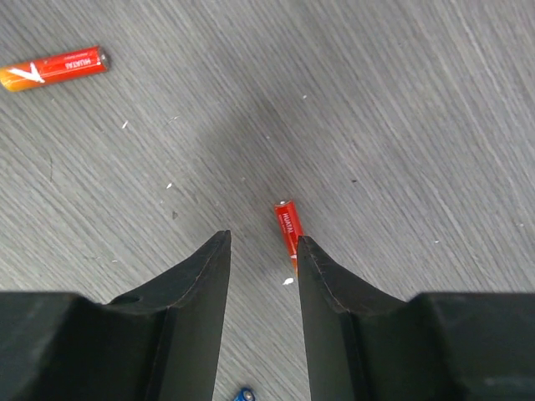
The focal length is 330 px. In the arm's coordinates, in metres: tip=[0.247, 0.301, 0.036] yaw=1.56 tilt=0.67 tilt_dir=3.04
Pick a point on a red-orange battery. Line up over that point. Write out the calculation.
Red-orange battery: pixel (287, 215)
Spot straight below the gripper: (260, 227)
Offset right in the image ~ 0.013 m
Offset up in the image ~ 0.009 m
Image right, in the arm's axes = (cos(yaw), sin(yaw)) = (cos(1.56), sin(1.56)) = (0.011, 1.000)
Image up, in the arm's axes = (-sin(yaw), cos(yaw)) = (-1.000, 0.011)
Move = offset right * image right + offset up * image up = 0.013 * (0.011, 1.000) + 0.009 * (-1.000, 0.011) = (-0.009, 0.013) m
New position = tip + move = (0.247, 0.301) + (-0.009, 0.013) = (0.238, 0.314) m
Length of the move = sqrt((-0.009)**2 + 0.013**2) = 0.016 m
Lined up to begin with (within 0.02 m)? 0.016 < 0.02, so yes
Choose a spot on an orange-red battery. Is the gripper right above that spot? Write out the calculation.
Orange-red battery: pixel (86, 62)
Spot straight below the gripper: (260, 227)
Offset right in the image ~ -0.073 m
Offset up in the image ~ 0.077 m
Image right, in the arm's axes = (cos(yaw), sin(yaw)) = (cos(1.56), sin(1.56)) = (0.011, 1.000)
Image up, in the arm's axes = (-sin(yaw), cos(yaw)) = (-1.000, 0.011)
Move = offset right * image right + offset up * image up = -0.073 * (0.011, 1.000) + 0.077 * (-1.000, 0.011) = (-0.078, -0.072) m
New position = tip + move = (0.247, 0.301) + (-0.078, -0.072) = (0.169, 0.229) m
Length of the move = sqrt((-0.078)**2 + (-0.072)**2) = 0.106 m
Lined up (within 0.02 m)? 0.106 >= 0.02, so no
